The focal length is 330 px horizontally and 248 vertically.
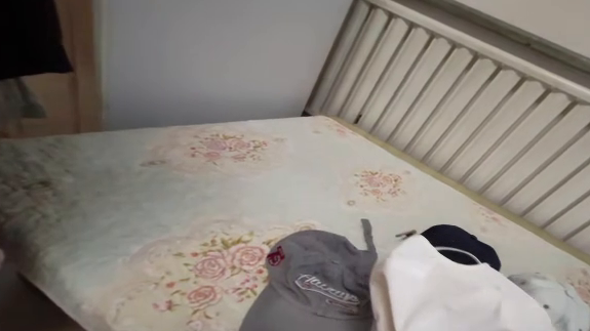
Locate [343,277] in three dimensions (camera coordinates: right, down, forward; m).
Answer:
(0.072, 0.226, 0.492)

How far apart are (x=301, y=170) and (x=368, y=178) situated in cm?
17.8

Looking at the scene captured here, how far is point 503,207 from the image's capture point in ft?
3.045

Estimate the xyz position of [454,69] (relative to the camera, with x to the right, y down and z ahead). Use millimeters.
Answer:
(475, -393, 941)

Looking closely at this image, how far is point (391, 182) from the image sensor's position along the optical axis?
2.816 feet

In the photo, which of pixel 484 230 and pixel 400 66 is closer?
pixel 484 230

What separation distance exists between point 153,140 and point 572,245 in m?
1.165

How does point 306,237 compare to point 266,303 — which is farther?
point 306,237

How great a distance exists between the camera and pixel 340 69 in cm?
122.4

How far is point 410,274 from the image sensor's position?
27.8 centimetres

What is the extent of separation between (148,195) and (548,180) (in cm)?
98.2

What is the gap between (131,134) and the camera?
770 millimetres

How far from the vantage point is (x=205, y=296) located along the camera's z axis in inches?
17.99

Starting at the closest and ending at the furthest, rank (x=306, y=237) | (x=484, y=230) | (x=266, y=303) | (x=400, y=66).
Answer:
(x=266, y=303)
(x=306, y=237)
(x=484, y=230)
(x=400, y=66)

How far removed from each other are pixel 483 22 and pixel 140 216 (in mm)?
1005

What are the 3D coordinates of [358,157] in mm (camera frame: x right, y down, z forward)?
(182, -31, 959)

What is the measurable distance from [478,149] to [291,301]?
2.796ft

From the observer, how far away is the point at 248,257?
527mm

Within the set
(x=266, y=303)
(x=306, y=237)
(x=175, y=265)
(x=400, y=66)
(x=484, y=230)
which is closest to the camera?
(x=266, y=303)

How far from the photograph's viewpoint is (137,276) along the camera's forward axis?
0.471 metres

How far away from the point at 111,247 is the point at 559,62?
105.7cm

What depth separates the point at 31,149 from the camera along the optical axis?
671mm

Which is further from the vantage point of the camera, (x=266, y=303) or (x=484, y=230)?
(x=484, y=230)
